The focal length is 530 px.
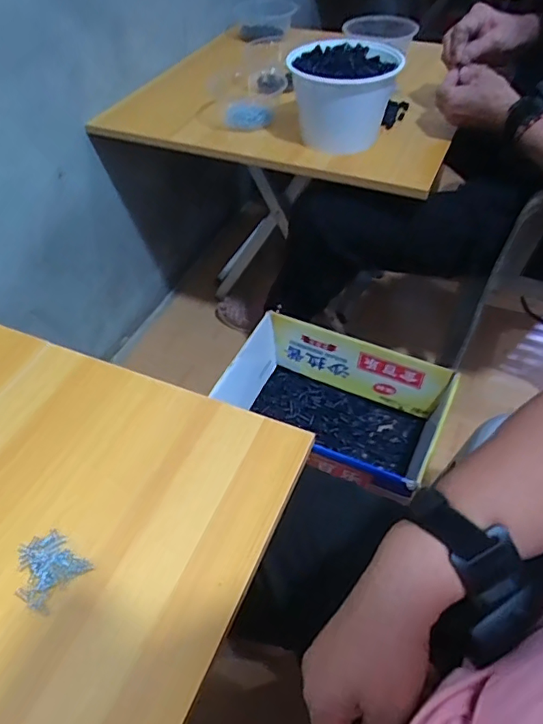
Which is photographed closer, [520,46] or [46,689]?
[46,689]

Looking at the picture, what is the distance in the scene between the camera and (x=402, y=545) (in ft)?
1.030

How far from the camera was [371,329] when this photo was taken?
1427 millimetres

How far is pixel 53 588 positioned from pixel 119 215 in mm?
819

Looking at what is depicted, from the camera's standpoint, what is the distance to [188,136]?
2.959 feet

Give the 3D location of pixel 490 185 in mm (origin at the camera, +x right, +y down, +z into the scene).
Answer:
(341, -276, 845)

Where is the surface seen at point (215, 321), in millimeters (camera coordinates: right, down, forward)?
(-148, -105, 1386)

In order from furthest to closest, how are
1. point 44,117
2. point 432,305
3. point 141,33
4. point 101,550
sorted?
1. point 432,305
2. point 141,33
3. point 44,117
4. point 101,550

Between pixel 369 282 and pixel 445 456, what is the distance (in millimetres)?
490

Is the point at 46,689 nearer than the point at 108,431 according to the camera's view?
Yes

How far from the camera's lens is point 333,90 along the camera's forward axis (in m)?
0.747

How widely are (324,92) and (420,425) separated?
0.627 meters

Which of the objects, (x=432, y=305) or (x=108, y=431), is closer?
(x=108, y=431)

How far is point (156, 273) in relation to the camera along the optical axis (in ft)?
4.037

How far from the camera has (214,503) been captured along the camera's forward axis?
42.8 cm

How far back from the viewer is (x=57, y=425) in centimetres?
47.1

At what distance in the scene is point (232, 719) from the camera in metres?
0.717

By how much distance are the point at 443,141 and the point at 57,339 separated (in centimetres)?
81.1

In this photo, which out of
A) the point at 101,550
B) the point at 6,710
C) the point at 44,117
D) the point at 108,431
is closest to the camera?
the point at 6,710

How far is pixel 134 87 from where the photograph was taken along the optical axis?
40.05 inches

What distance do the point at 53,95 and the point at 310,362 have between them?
0.653m

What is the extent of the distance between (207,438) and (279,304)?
24.24 inches

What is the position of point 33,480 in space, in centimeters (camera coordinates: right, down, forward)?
(-20.0, 10.0, 43.4)
